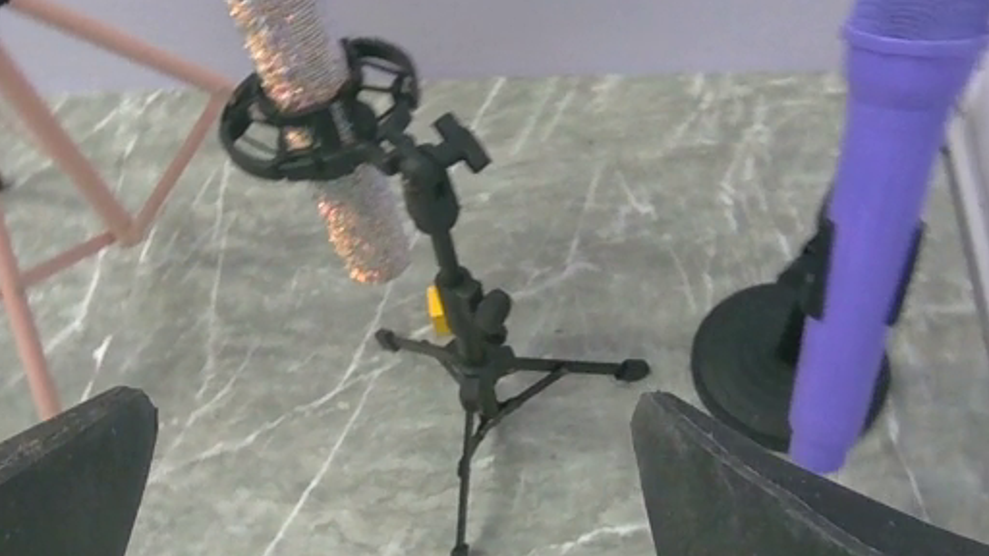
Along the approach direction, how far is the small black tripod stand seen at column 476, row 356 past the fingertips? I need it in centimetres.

Roughly 18.8cm

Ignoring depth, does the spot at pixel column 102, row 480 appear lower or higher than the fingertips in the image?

Lower

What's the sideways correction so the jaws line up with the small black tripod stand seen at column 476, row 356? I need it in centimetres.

Right by 3.5cm

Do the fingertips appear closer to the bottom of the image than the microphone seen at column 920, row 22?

Yes

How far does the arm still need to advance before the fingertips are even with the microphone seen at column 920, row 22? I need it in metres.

Roughly 0.175m

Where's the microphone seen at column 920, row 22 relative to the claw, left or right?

Right

